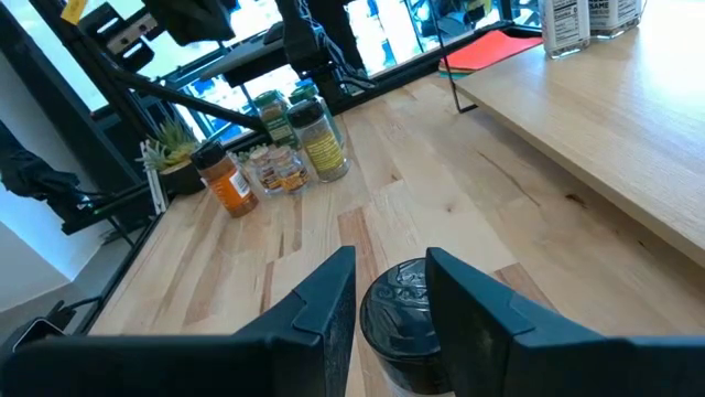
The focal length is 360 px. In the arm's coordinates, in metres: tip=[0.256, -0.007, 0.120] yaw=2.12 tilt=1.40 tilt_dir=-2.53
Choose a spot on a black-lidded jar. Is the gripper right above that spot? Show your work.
Black-lidded jar: pixel (401, 320)
Spot straight below the gripper: (413, 307)
Gap right in the image ≈ -0.004 m
Gap up in the image ≈ -0.003 m
Image right, in the arm's axes = (cos(yaw), sin(yaw)) = (cos(2.12), sin(2.12)) = (-0.522, 0.853)
Image up, in the arm's axes = (-sin(yaw), cos(yaw)) = (-0.853, -0.522)
Move = gap right × image right + gap up × image up = -0.004 × (-0.522, 0.853) + (-0.003) × (-0.853, -0.522) = (0.005, -0.002) m
Target = tip + move = (0.256, -0.007) + (0.005, -0.002) = (0.261, -0.009) m
Distance to move = √(0.005² + (-0.002)²) = 0.005 m
Lined up (within 0.02 m)? 0.005 < 0.02, so yes
